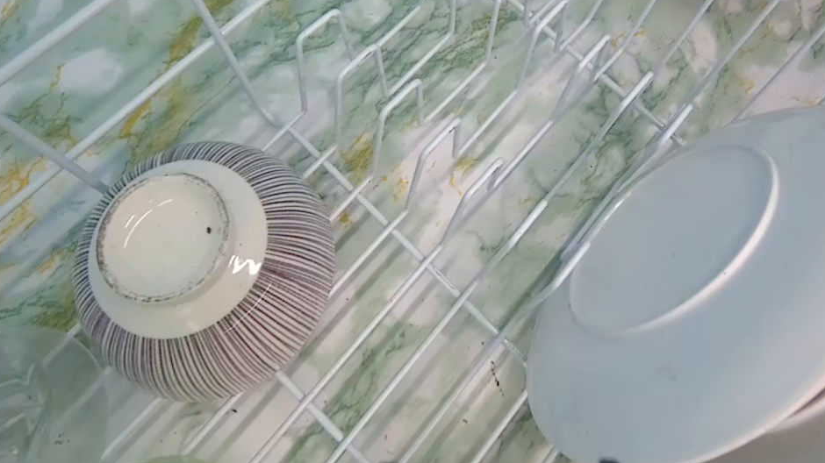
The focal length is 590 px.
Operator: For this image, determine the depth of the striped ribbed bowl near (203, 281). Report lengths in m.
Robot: ~0.228 m.
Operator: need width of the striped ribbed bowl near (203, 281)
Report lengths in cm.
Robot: ~10.0 cm.
